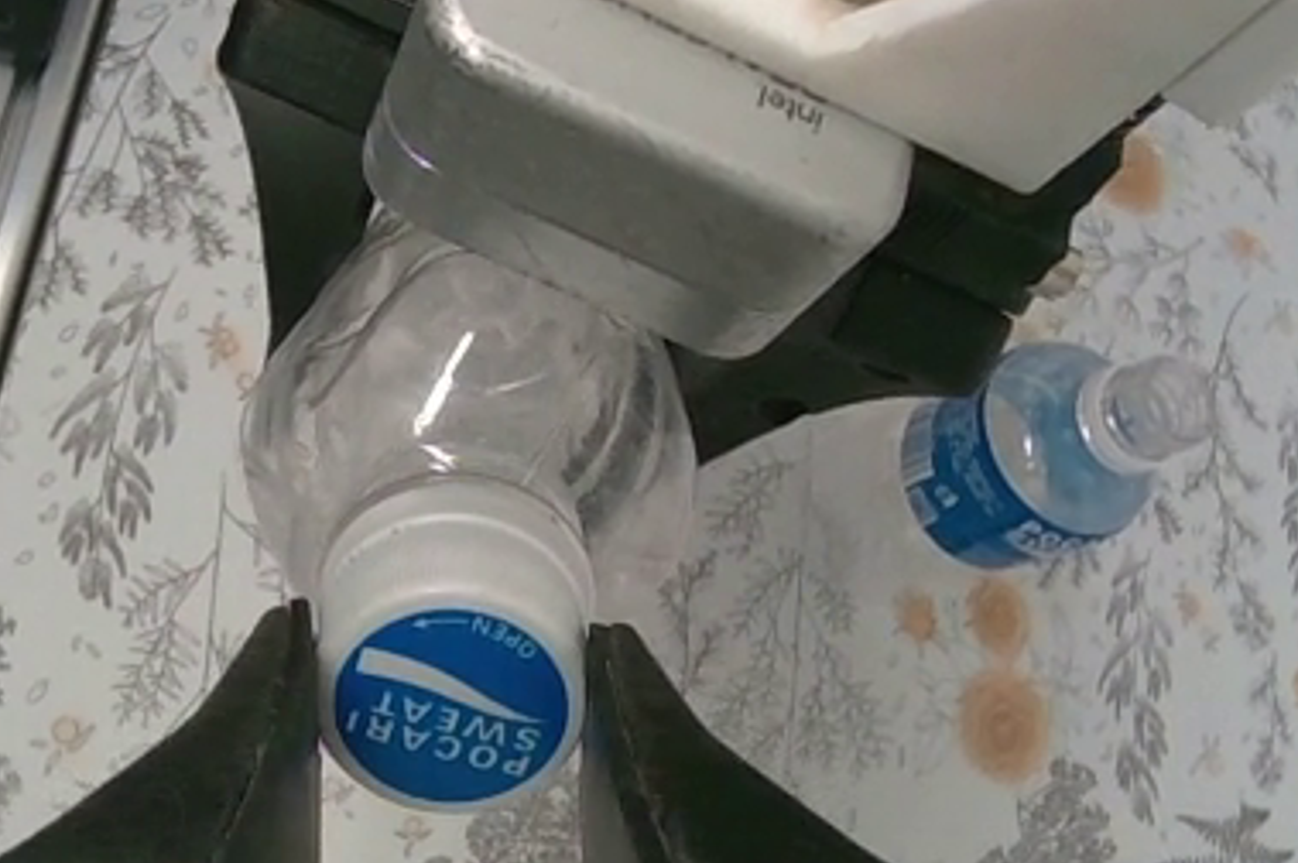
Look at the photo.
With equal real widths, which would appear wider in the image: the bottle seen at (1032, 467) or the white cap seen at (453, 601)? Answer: The white cap
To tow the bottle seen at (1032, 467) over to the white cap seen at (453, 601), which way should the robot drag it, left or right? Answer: Left
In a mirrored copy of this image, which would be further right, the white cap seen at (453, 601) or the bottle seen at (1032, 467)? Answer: The white cap
